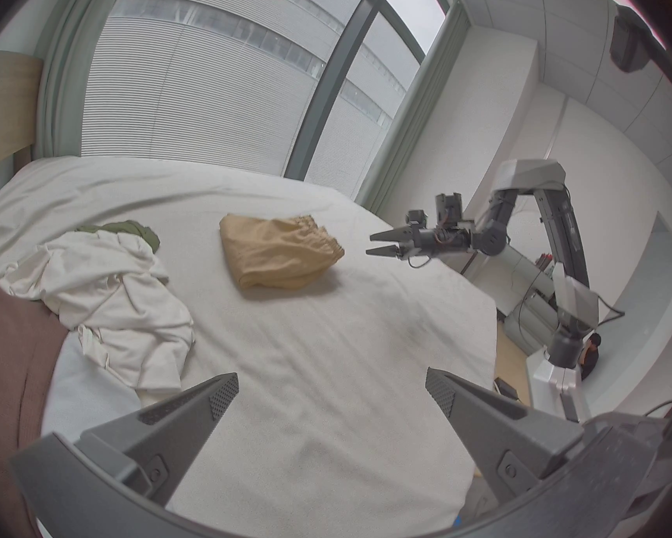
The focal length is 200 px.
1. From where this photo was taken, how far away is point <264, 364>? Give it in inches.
About 9.1 inches
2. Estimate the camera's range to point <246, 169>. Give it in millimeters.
About 1190 millimeters
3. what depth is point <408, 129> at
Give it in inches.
About 63.4 inches
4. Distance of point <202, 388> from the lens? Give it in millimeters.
About 66 millimeters
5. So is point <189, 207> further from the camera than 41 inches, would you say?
No
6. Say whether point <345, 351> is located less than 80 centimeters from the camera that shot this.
Yes
